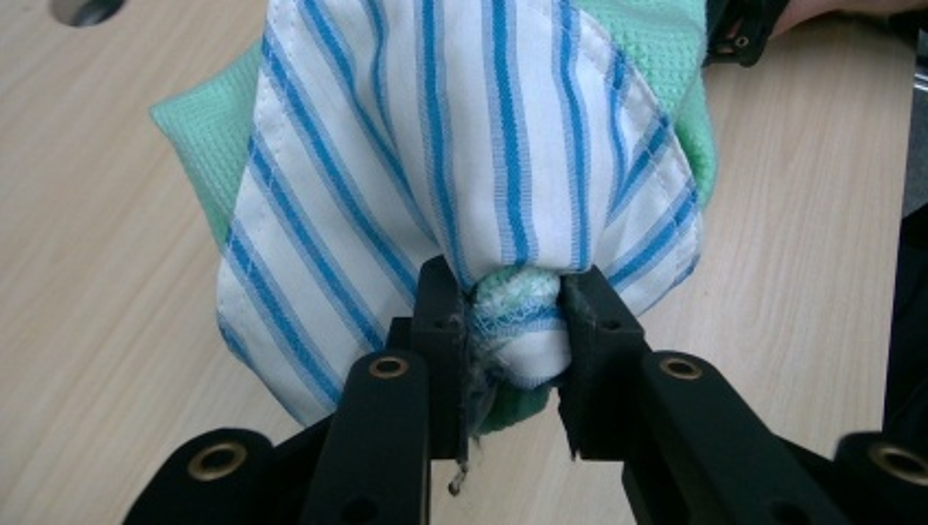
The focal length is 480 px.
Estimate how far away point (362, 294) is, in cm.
11.1
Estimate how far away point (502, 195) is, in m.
0.083
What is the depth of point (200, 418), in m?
0.222
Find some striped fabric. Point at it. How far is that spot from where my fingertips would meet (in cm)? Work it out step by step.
Where the fingertips would meet: at (507, 289), depth: about 11.2 cm
Striped fabric: at (465, 141), depth: about 8.3 cm
Ahead = object depth - fingertip depth = 8.3 - 11.2 = -2.9 cm
Right of the fingertips: about -1.0 cm
Down from the fingertips: about -2.8 cm
Distance = sqrt(ahead^2 + right^2 + down^2) = sqrt((-2.9)^2 + (-1.0)^2 + (-2.8)^2) = 4.2 cm
